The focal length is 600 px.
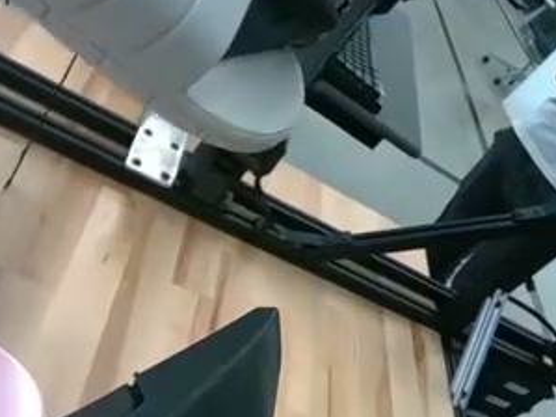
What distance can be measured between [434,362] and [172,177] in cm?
38.5

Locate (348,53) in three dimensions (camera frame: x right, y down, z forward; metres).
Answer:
(0.113, -0.243, 0.949)

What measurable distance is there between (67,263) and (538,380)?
651mm

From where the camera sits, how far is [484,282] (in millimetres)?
733

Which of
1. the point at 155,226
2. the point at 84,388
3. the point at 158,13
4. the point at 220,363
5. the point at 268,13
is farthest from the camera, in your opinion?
the point at 155,226

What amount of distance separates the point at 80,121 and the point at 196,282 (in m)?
0.201

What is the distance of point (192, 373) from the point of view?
8.0cm

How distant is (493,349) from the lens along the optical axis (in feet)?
2.582

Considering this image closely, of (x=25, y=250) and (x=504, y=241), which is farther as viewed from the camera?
(x=504, y=241)

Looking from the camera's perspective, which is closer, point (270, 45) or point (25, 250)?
point (270, 45)

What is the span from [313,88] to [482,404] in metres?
0.537

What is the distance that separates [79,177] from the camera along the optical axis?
616 mm

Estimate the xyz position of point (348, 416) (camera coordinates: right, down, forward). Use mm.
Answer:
(72, 210, 600)

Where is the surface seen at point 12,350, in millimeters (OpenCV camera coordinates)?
(-189, 104, 473)

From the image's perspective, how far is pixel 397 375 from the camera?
678 millimetres

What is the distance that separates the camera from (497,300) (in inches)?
28.42

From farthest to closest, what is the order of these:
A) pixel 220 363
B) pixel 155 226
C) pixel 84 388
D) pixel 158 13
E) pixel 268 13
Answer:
pixel 155 226
pixel 84 388
pixel 268 13
pixel 158 13
pixel 220 363

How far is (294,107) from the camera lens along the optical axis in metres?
0.311

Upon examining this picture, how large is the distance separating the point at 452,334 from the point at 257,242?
0.295 metres

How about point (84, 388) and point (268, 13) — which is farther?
point (84, 388)

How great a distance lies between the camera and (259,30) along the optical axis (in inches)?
12.30

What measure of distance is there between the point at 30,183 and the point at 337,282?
1.114 feet

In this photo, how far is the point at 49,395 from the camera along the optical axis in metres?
0.464
